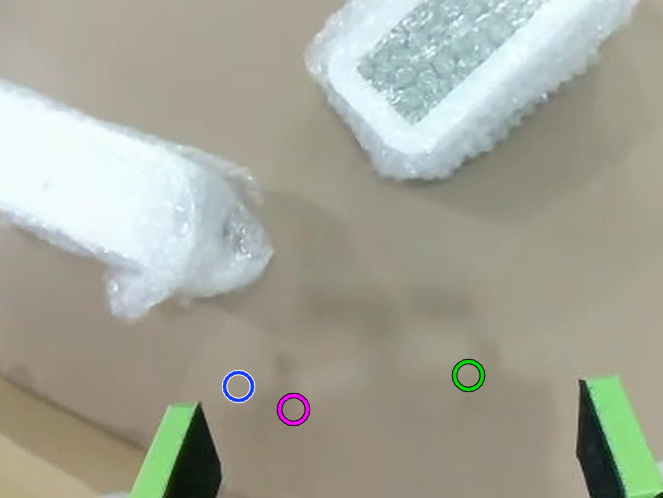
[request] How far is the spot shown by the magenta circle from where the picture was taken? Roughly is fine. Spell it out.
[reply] Thirty-three centimetres
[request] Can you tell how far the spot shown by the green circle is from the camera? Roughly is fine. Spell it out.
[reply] Thirty-two centimetres
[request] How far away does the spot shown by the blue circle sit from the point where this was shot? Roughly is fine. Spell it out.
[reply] Thirty-three centimetres
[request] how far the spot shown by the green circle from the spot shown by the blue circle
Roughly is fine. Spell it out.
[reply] Eleven centimetres
